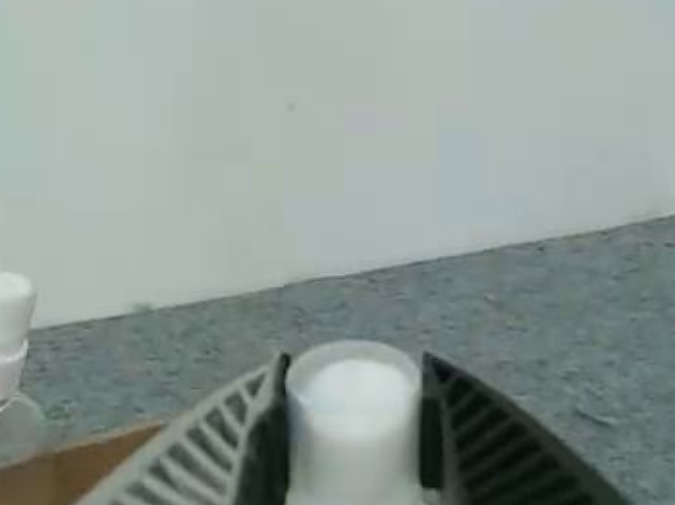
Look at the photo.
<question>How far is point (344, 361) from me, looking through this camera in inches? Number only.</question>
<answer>5.2</answer>
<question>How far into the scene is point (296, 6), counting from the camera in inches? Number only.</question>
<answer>23.5</answer>
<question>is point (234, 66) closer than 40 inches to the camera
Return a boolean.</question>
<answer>True</answer>
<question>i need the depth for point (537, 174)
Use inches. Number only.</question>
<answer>30.6</answer>
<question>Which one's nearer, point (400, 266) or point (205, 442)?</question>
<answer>point (205, 442)</answer>
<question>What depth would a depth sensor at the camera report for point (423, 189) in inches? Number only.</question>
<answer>28.5</answer>
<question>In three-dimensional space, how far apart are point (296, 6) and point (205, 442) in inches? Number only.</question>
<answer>20.7</answer>
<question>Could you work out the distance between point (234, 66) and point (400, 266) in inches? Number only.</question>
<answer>9.2</answer>
